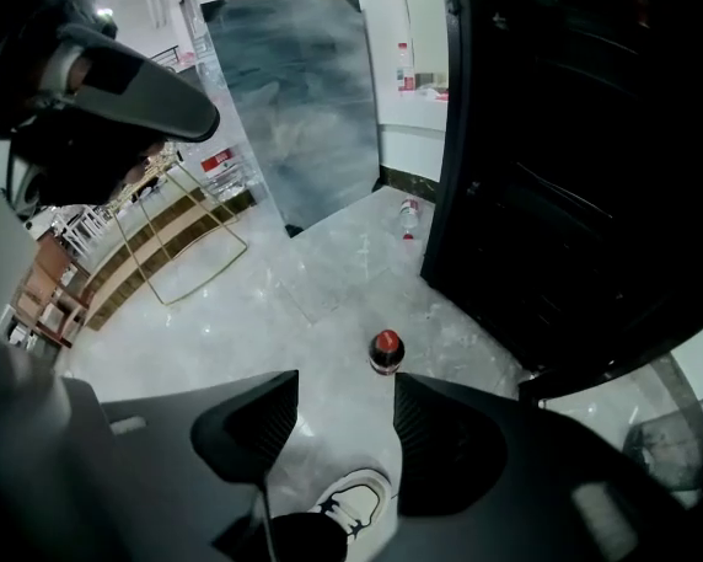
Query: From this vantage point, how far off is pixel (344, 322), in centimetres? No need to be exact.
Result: 47
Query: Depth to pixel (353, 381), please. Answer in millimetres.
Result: 381
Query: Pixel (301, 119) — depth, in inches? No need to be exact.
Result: 18
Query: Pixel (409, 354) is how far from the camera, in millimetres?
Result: 399
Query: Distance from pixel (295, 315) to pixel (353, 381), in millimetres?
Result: 244
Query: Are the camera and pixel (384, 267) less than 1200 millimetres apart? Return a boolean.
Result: True
